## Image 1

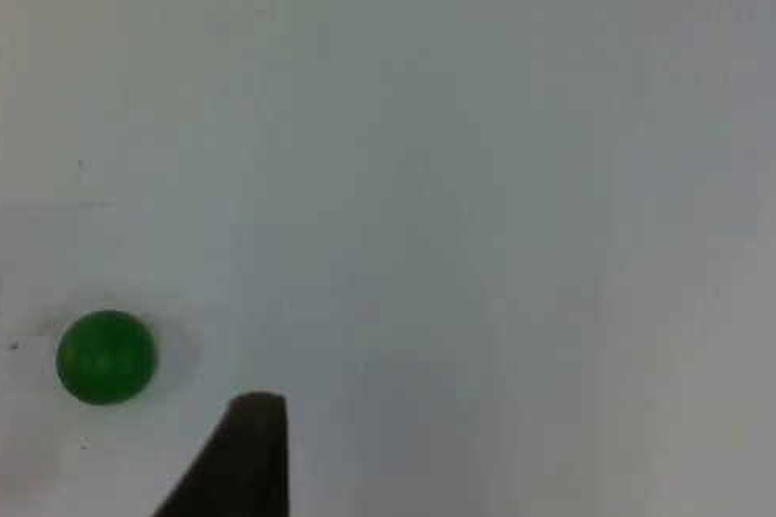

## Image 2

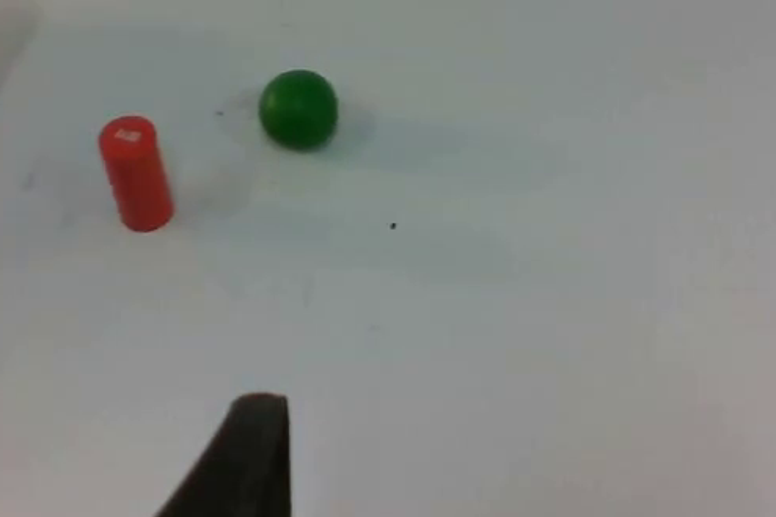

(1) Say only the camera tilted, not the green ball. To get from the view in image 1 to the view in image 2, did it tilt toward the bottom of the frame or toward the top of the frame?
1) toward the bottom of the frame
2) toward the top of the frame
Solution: 1
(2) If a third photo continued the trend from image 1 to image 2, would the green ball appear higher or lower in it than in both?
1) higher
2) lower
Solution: 1
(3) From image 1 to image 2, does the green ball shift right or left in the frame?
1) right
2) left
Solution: 1
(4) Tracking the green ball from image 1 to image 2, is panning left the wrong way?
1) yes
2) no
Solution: 1
